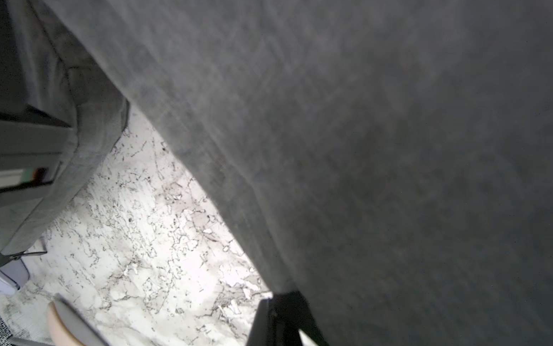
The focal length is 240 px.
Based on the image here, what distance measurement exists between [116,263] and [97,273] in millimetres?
42

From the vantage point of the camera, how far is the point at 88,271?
241 millimetres

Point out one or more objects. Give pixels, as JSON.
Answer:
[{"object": "fabric", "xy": [384, 139]}]

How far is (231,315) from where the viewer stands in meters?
0.169

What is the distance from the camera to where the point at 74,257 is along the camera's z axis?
24.5 cm

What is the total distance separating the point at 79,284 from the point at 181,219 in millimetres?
201

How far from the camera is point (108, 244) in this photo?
20.9 cm

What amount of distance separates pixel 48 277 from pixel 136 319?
15.8 centimetres

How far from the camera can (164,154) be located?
0.150 m

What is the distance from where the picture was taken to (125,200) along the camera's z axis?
18.1 cm

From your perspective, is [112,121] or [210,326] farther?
[210,326]

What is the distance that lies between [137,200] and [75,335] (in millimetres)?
223

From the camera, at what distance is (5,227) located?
0.482 ft

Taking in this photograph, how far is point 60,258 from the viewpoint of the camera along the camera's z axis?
259 mm

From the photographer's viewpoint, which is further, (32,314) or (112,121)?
(32,314)

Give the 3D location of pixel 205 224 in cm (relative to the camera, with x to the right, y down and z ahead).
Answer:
(-4.6, 3.1, 15.3)

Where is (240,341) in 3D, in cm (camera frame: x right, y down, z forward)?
(-2.6, 11.7, 17.3)

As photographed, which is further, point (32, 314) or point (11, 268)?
point (32, 314)
